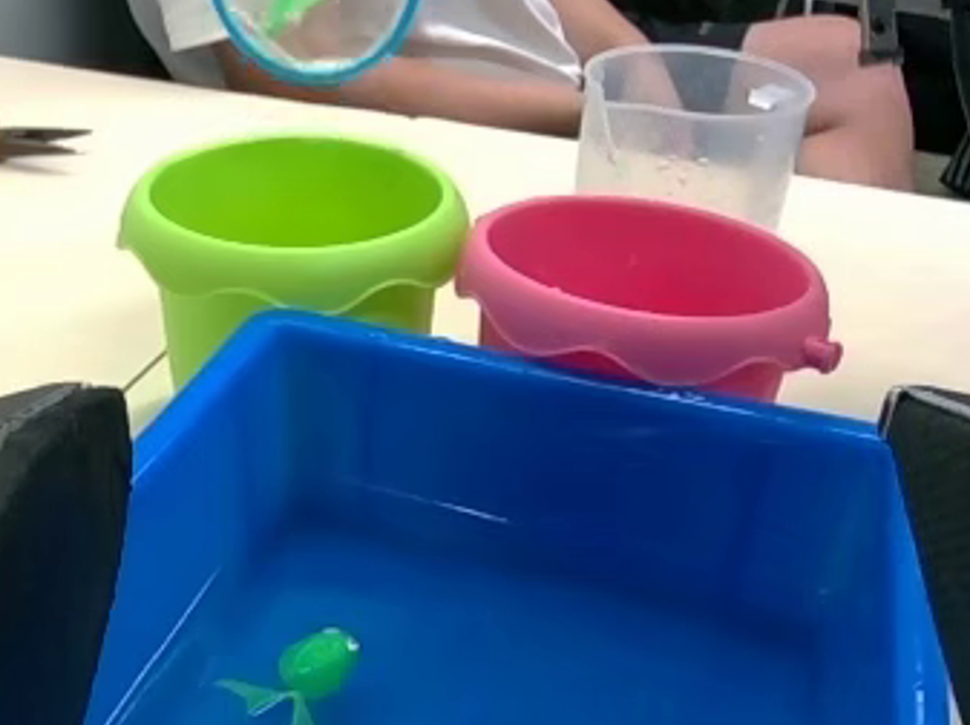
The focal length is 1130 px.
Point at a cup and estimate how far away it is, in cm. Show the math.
Pixel: (692, 125)
Edge pixels: (584, 107), (796, 149)
Span in the image = sqrt((796 - 584)^2 + (149 - 107)^2) = 216 px
Actual span: about 7.8 cm
Depth = focal length * actual span / span in the image = 1130 * 7.8 / 216 = 40.8 cm
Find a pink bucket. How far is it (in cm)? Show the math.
Pixel: (735, 320)
Edge pixels: (464, 254), (828, 327)
Span in the image = sqrt((828 - 464)^2 + (327 - 254)^2) = 371 px
Actual span: about 10.9 cm
Depth = focal length * actual span / span in the image = 1130 * 10.9 / 371 = 33.2 cm
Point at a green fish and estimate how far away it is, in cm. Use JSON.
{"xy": [312, 671], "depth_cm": 28.8}
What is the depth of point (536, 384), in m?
0.315
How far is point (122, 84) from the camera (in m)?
0.746
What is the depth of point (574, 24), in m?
0.960
